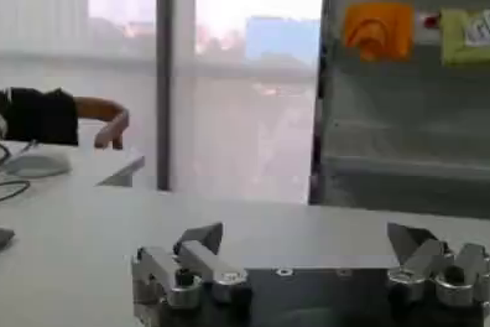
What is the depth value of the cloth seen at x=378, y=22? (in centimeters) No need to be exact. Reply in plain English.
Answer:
In camera coordinates, the cloth seen at x=378, y=22 has a depth of 108 cm.
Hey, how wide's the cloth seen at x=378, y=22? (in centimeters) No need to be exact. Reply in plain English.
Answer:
Measured across, the cloth seen at x=378, y=22 comes to 18 cm.
